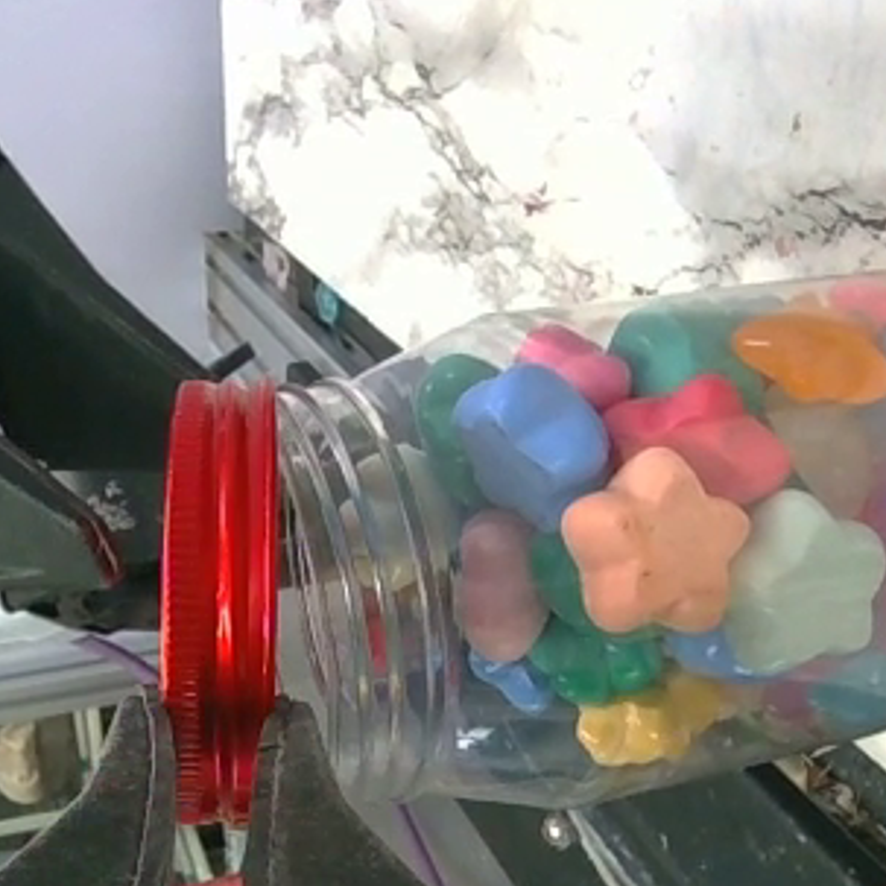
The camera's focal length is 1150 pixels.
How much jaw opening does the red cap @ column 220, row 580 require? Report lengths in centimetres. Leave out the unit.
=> 1.3
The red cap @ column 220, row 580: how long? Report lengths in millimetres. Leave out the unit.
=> 54
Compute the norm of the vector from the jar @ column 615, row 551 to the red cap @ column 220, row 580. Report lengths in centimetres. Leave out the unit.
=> 4.7
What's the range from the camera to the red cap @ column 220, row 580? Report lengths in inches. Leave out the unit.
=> 5.3
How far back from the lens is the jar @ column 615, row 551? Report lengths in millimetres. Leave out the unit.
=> 138
